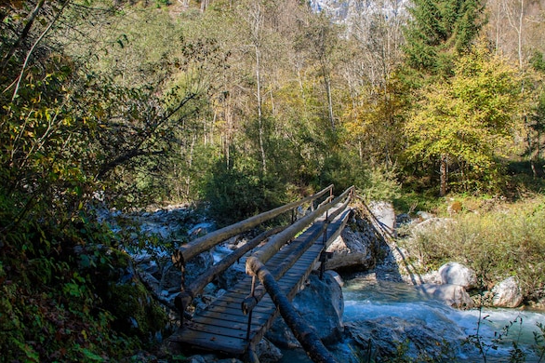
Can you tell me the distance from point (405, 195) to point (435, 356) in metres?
15.1

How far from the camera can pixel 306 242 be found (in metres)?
6.67

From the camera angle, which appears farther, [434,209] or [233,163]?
[434,209]

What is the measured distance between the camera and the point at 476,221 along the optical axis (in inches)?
518

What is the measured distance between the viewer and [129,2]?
5291 millimetres

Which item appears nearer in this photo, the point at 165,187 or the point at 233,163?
the point at 165,187

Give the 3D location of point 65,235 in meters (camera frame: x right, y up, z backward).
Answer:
(-2.00, -0.53, -3.80)

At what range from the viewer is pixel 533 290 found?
35.0ft

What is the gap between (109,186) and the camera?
4.44m

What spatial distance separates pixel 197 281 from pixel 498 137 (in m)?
19.0

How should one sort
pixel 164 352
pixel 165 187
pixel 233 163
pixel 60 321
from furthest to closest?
pixel 233 163
pixel 165 187
pixel 164 352
pixel 60 321

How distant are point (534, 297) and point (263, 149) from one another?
415 inches

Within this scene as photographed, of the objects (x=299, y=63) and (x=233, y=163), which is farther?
(x=299, y=63)

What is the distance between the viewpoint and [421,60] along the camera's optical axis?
75.7 feet

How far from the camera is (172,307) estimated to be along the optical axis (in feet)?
14.7

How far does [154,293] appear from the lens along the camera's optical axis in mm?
5004

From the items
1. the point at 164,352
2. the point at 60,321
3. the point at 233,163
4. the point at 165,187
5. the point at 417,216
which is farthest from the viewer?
the point at 417,216

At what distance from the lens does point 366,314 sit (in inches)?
335

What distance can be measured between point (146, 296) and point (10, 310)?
5.56 ft

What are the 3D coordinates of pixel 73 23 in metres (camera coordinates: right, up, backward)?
(-2.33, 1.85, -4.59)

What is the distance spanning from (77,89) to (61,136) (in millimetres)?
1186

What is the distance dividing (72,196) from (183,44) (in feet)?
15.7

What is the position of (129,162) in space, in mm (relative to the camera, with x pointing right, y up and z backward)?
(-1894, 253, -5206)
